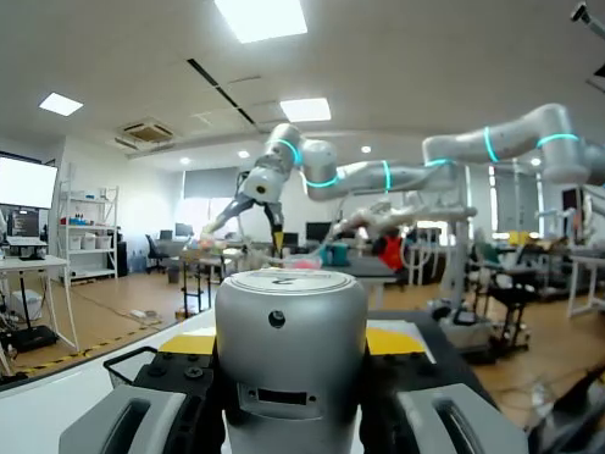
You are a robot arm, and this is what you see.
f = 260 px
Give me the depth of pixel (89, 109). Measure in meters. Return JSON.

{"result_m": 2.37}

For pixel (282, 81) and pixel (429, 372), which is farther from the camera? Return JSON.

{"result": "pixel (282, 81)"}

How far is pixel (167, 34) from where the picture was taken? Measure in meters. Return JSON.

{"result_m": 1.51}

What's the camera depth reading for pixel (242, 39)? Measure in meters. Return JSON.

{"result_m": 1.69}

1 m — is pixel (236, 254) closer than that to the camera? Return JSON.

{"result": false}

